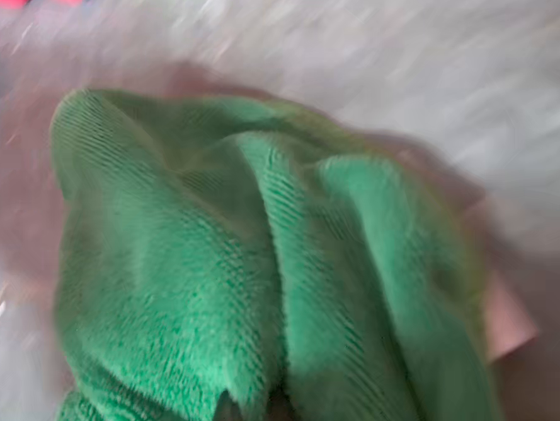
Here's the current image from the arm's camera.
The cloth at pixel (215, 264) is at a depth of 0.10 m.
Pixel (137, 8) is at a depth of 0.21 m.
Pixel (2, 9) is at a depth of 0.33 m.
Pixel (458, 109) is at a depth of 0.11 m.
Pixel (123, 69) is at a depth of 0.21 m.
Pixel (14, 249) is at a depth of 0.26 m.
